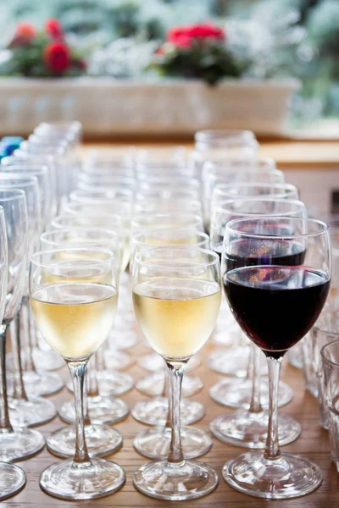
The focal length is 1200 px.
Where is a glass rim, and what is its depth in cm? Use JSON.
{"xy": [277, 236], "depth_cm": 83.6}
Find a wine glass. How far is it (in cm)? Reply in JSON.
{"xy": [275, 326], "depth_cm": 85.9}
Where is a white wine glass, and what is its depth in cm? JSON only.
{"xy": [75, 339], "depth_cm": 85.4}
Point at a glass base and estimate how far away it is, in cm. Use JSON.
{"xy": [272, 476], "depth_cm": 86.8}
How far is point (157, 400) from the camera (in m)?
1.012
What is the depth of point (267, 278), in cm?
86.1
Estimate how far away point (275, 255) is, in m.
0.856
